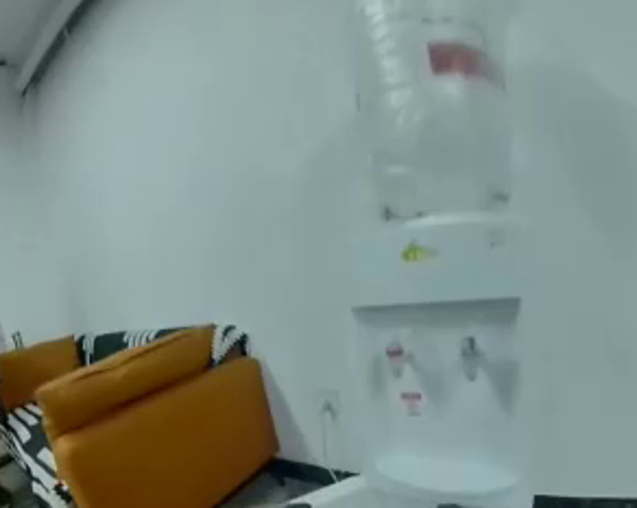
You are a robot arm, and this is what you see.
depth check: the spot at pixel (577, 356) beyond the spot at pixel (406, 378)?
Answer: yes
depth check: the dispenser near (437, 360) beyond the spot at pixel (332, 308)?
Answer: no
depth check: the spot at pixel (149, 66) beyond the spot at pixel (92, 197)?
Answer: no
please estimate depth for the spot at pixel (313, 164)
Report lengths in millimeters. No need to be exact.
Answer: approx. 962 millimetres
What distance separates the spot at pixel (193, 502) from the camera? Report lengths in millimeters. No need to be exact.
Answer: approx. 766 millimetres
